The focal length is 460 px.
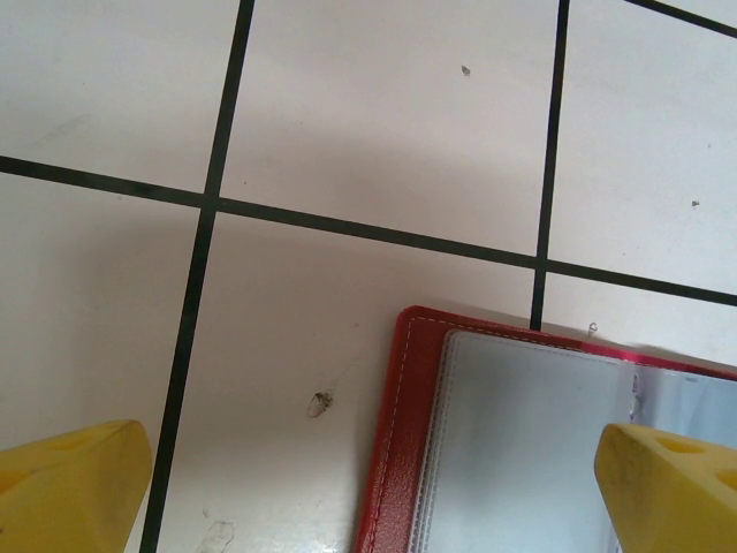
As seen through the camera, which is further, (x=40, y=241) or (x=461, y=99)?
(x=461, y=99)

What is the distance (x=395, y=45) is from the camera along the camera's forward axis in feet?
0.448

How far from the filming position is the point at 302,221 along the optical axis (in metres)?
0.126

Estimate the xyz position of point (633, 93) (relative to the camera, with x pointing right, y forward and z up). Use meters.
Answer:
(0.092, 0.156, 0.064)

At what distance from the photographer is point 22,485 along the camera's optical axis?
0.217 ft

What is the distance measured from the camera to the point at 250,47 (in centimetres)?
12.7

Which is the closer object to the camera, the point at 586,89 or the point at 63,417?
the point at 63,417

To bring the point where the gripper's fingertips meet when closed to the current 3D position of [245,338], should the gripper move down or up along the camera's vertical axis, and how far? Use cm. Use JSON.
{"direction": "up", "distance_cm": 1.9}

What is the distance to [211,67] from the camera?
0.124 m

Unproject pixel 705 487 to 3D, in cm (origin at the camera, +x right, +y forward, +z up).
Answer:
(4.9, 6.5, -3.0)

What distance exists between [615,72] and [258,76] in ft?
0.393

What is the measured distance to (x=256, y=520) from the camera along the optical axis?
0.117m

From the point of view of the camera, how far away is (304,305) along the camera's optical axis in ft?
0.407

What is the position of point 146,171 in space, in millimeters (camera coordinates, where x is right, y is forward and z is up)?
(-57, 118, 28)

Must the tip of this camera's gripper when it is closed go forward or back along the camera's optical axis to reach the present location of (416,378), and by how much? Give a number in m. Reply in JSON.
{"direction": "forward", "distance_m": 0.034}

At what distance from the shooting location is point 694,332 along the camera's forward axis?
0.153 m

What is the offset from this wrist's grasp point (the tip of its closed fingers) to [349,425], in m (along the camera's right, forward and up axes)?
(-0.006, 0.031, -0.006)

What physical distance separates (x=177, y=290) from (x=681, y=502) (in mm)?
113

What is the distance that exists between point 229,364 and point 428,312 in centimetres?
5.6

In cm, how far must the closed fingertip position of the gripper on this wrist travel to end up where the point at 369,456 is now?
3.4

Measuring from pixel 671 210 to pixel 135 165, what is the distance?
16.9 centimetres

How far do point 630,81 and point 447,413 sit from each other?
0.423ft

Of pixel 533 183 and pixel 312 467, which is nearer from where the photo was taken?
pixel 312 467

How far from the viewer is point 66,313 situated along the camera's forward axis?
0.364 ft

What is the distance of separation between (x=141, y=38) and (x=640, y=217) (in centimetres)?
16.1
